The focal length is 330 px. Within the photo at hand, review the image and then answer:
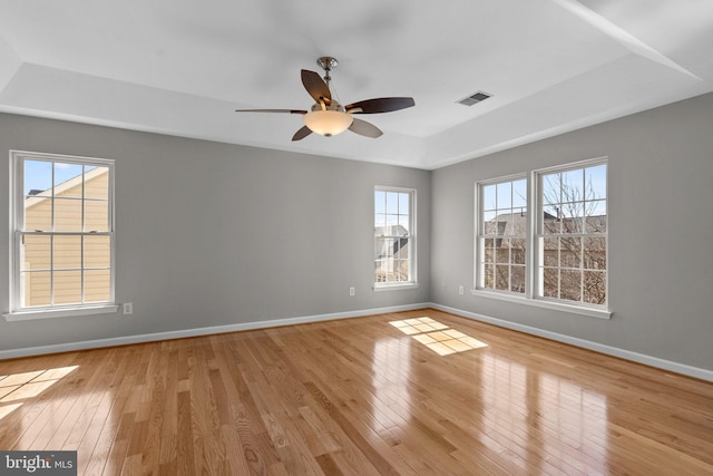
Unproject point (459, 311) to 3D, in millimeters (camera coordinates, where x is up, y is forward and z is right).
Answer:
(-1199, 5410, 1680)

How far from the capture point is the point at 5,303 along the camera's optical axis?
3.39 meters

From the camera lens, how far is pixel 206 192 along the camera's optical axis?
168 inches

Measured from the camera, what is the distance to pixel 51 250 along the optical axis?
365cm

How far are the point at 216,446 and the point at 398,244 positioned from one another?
4.29m

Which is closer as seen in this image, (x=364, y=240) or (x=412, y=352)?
(x=412, y=352)

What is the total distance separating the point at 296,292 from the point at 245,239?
1065mm

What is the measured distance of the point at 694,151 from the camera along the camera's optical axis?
301 centimetres

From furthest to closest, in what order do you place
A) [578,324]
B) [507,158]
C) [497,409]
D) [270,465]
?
[507,158]
[578,324]
[497,409]
[270,465]

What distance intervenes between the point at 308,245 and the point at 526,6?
367 cm

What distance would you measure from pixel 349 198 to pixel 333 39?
2.71 metres

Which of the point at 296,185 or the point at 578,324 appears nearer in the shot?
the point at 578,324

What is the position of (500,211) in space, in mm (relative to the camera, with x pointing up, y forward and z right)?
(396, 4918, 2138)

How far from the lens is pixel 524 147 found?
14.7ft

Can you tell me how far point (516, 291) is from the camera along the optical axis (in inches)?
185

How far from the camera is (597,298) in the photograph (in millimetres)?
3791

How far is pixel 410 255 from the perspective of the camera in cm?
592

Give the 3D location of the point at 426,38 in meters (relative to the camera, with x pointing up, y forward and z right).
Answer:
(1.65, 2.74, 0.58)

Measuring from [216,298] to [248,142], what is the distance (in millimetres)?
2092

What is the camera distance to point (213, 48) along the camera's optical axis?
2.89 metres

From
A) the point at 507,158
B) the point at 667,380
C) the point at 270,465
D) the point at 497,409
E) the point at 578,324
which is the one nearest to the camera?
the point at 270,465

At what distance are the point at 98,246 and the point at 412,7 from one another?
4.07m

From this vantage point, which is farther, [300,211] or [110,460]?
[300,211]
